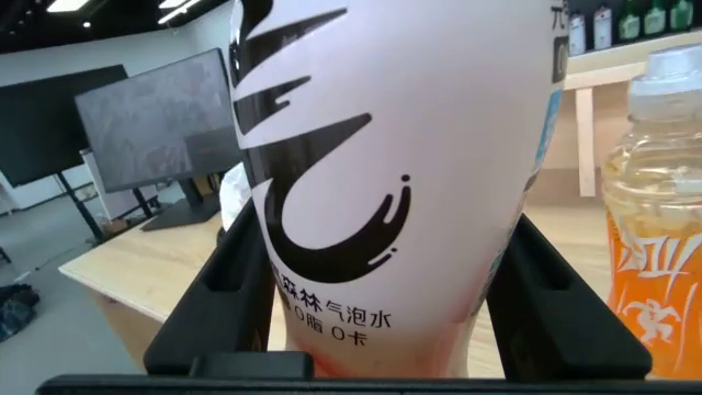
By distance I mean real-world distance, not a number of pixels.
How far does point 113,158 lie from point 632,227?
117.6cm

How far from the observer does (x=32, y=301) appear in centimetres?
318.4

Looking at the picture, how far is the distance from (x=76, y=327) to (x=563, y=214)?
319.3cm

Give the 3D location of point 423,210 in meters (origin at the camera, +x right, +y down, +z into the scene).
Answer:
(0.014, 0.002, 0.064)

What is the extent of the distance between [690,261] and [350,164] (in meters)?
0.231

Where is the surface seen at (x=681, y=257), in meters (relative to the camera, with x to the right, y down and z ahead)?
(0.184, 0.033, 0.195)

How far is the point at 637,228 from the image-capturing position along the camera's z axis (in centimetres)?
20.7

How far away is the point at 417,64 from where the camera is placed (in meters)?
0.053

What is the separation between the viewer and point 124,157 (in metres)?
1.011

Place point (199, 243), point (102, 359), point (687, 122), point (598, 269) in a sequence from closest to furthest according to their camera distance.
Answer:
1. point (687, 122)
2. point (598, 269)
3. point (199, 243)
4. point (102, 359)

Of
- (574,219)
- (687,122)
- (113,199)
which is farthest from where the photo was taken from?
(113,199)

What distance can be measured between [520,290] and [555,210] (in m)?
0.501

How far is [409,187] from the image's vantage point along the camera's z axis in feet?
0.204

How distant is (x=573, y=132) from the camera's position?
57.2cm

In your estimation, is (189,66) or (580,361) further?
(189,66)

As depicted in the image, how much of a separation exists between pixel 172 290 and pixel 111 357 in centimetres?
198.8

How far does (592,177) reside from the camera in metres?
0.502

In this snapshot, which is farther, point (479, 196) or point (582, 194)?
point (582, 194)

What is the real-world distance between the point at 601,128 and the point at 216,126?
2.636 feet

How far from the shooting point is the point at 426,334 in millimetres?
80

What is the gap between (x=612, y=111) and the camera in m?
0.514

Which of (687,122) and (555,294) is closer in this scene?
(555,294)

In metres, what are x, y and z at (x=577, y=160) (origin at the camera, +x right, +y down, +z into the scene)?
(0.380, -0.060, 0.587)
